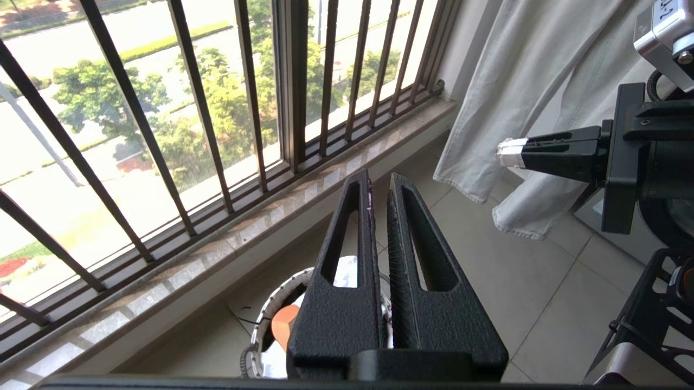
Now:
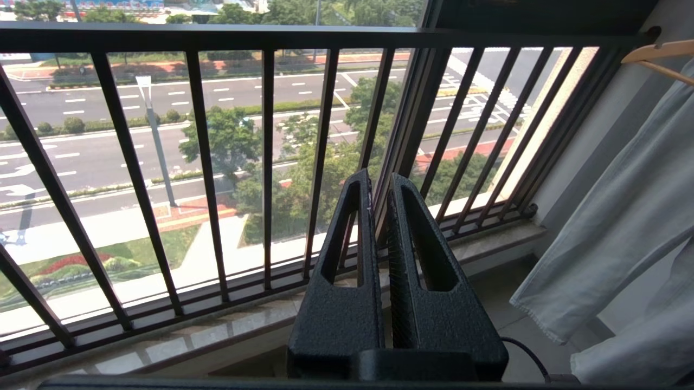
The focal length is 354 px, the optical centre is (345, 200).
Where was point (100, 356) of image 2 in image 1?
[25, 361]
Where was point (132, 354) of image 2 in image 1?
[65, 346]
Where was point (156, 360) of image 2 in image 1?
[96, 341]
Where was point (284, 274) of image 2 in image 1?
[207, 216]
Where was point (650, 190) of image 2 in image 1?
[536, 32]
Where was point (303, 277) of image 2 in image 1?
[228, 212]
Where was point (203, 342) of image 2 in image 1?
[141, 308]
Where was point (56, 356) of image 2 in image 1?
out of view
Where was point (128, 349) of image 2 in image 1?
[57, 342]
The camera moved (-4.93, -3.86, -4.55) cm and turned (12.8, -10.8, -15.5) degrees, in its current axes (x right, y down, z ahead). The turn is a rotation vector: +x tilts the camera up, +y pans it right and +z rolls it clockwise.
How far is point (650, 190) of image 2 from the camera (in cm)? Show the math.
Same point in image 1: (536, 32)
Lens distortion: too large to triangulate
Depth ≈ 76.1 cm
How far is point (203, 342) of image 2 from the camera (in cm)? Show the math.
Same point in image 1: (141, 308)
Lens distortion: small
With the camera's turn undone = (141, 308) rotated by (-12.8, 10.8, 15.5) degrees = (179, 335)
Shift in x = 179 − 203 = -24 px
Pixels from centre = 179 − 345 = -166 px
Depth = (focal length × move right − pixels from centre × move ahead) ÷ shift = (354 × (-4.93) − (-166) × (-4.55)) ÷ (-24) = (-1745.22 − 755.3) ÷ (-24) = -2500.52 ÷ (-24) = 104.2 cm
